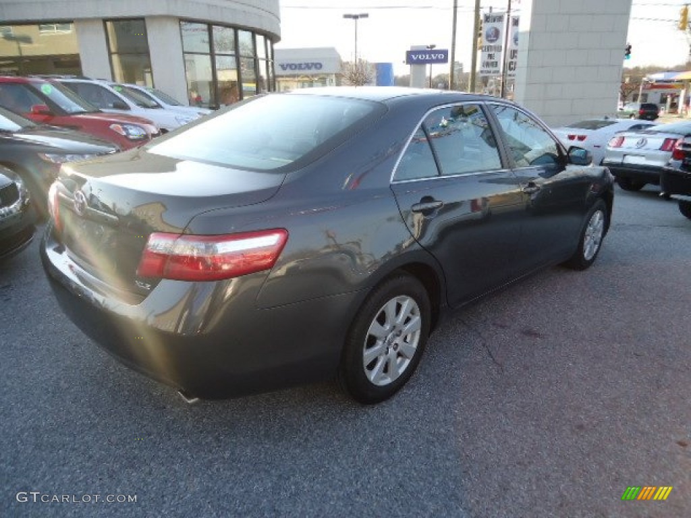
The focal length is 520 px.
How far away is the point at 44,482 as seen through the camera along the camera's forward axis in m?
2.18

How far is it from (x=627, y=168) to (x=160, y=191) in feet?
29.7

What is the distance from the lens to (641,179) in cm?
896

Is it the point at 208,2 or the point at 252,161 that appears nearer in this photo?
the point at 252,161

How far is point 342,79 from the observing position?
57594mm

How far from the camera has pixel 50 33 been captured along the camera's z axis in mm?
19594

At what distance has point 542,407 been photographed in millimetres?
2783

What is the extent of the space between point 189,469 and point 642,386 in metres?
2.51

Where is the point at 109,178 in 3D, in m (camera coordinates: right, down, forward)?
(-1.06, -0.36, 2.35)

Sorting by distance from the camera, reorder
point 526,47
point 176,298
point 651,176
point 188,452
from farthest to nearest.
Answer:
point 526,47 → point 651,176 → point 188,452 → point 176,298

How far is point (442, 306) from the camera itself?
3.04 m

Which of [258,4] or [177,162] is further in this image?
[258,4]

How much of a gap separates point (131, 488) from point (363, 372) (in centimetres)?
114

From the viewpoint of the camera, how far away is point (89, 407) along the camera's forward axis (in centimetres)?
266

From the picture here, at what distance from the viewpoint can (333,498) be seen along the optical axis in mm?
2148

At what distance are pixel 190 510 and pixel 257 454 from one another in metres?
0.39

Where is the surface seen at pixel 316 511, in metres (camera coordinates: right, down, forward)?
(-0.12, 1.01, 2.08)

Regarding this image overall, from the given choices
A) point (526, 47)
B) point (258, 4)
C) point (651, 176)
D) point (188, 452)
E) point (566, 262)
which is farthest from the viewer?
point (258, 4)

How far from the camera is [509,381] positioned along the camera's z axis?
304 centimetres

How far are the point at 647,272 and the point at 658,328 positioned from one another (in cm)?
140

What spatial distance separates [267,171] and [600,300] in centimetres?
315

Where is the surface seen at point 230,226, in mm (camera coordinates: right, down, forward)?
(-445, -127, 2016)

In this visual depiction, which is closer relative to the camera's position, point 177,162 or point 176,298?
point 176,298
